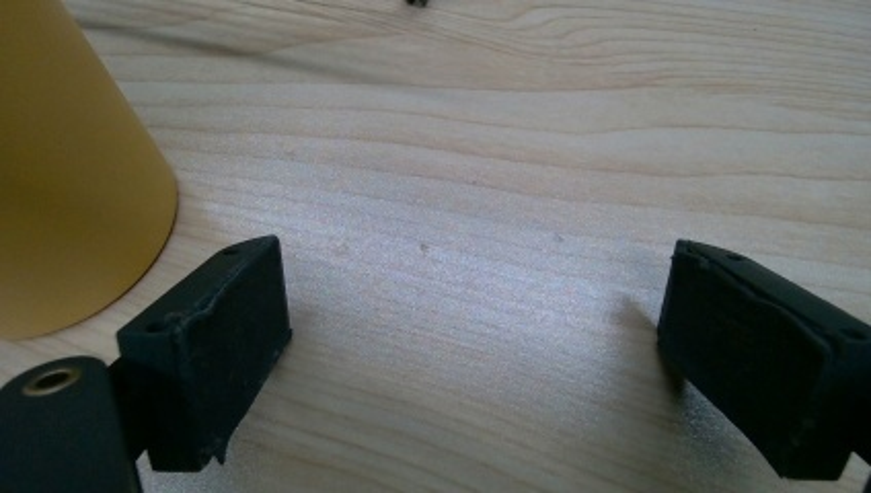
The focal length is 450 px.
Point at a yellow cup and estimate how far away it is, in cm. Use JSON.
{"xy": [89, 198], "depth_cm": 8.5}
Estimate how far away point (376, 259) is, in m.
0.108
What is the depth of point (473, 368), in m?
0.096
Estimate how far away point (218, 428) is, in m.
0.066
